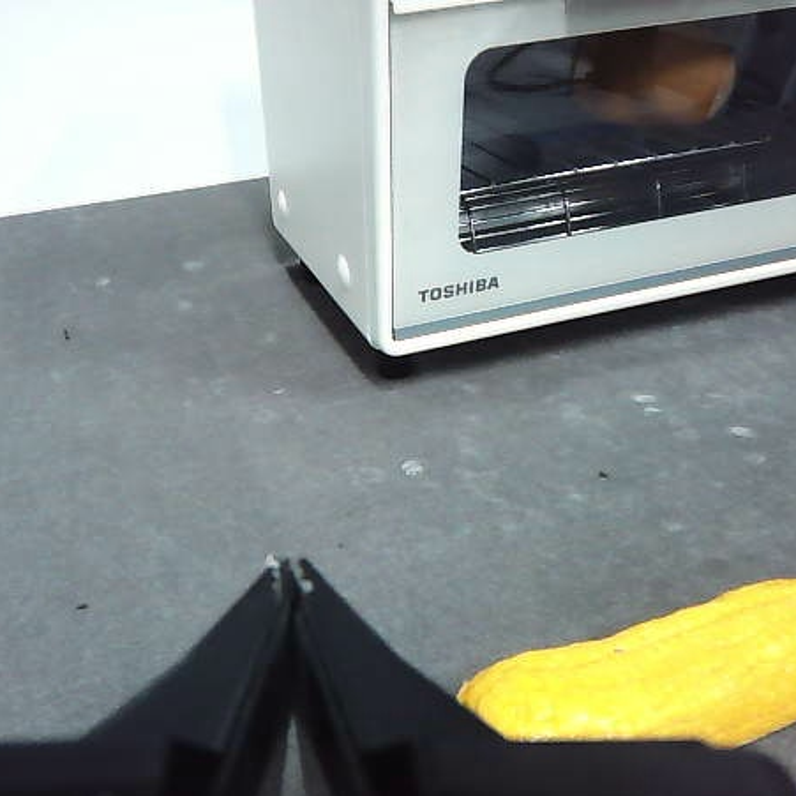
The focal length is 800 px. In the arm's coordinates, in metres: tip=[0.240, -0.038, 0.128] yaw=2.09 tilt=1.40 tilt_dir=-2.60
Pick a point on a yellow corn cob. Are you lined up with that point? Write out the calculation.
Yellow corn cob: pixel (729, 669)
Where the gripper would land if lowered vertically: below the image
Error right in the image ≈ 0.103 m
Error up in the image ≈ 0.054 m
Image right, in the arm's axes = (cos(yaw), sin(yaw)) = (cos(2.09), sin(2.09)) = (-0.496, 0.868)
Image up, in the arm's axes = (-sin(yaw), cos(yaw)) = (-0.868, -0.496)
Move = error right × image right + error up × image up = 0.103 × (-0.496, 0.868) + 0.054 × (-0.868, -0.496) = (-0.098, 0.063) m
Goal = tip + move = (0.240, -0.038) + (-0.098, 0.063) = (0.142, 0.025) m
Distance to move = √((-0.098)² + 0.063²) = 0.117 m
Lined up (within 0.02 m)? 0.117 ≥ 0.02, so no
